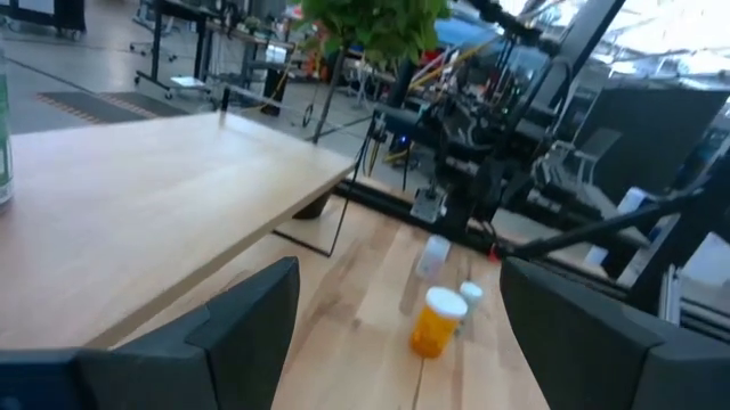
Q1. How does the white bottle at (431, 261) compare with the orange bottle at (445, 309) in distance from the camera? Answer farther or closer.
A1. farther

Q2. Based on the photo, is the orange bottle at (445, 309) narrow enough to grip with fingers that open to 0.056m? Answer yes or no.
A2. yes

